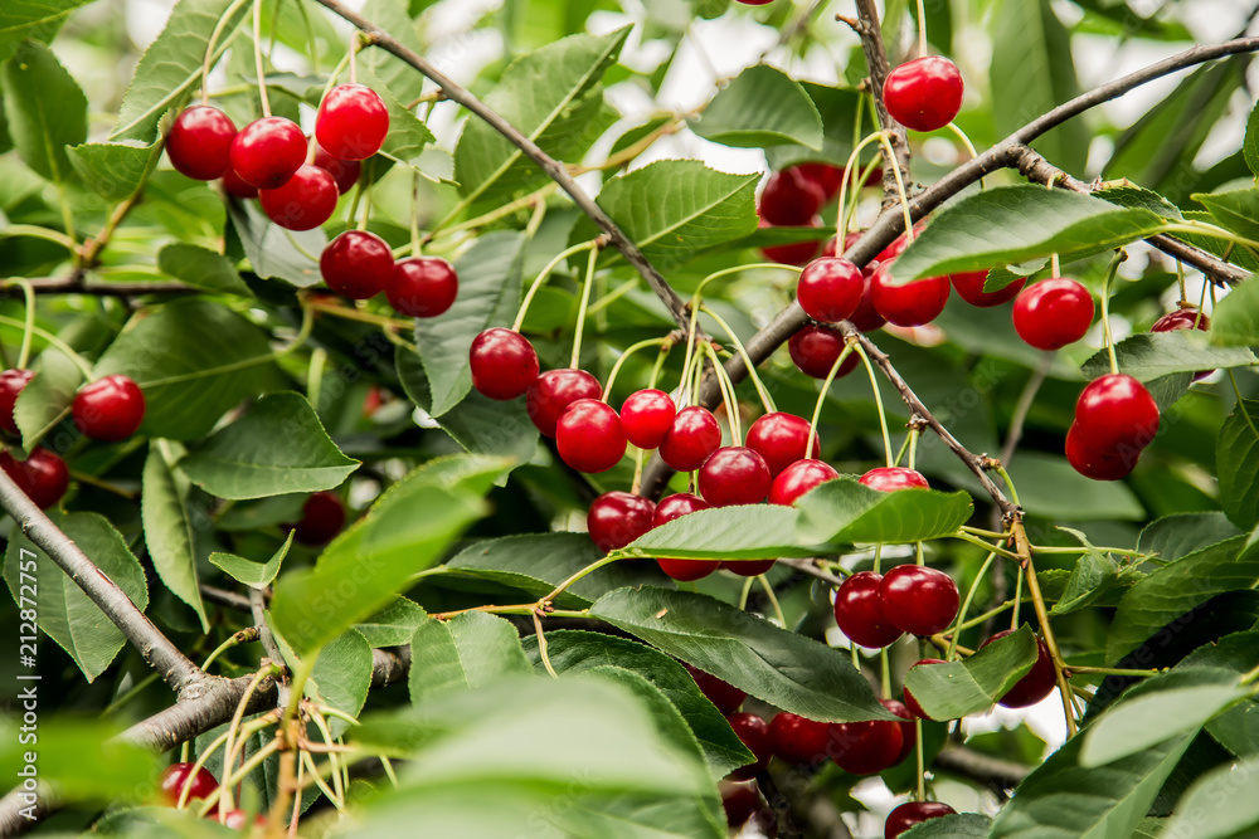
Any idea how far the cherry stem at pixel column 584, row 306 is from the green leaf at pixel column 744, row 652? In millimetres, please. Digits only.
120
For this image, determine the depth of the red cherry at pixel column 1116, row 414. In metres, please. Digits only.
0.327
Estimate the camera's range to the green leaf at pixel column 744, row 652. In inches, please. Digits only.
13.0
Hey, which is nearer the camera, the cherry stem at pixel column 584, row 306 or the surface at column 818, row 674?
surface at column 818, row 674
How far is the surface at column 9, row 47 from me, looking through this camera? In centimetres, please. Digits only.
41.9
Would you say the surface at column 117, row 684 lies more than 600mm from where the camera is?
no
